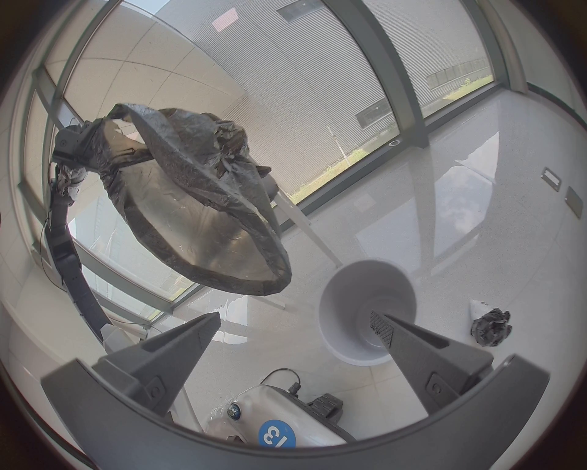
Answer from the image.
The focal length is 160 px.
Prompt: Of the surface at (275, 125) and the surface at (232, 296), which is a longer way from the camera?
Response: surface at (232, 296)

Prompt: Of the surface at (211, 309) and the surface at (415, 154), which is a longer way from the camera?
Response: surface at (211, 309)

Prompt: Of the surface at (366, 329) and the surface at (350, 93), which is a longer way from the camera?
Response: surface at (350, 93)

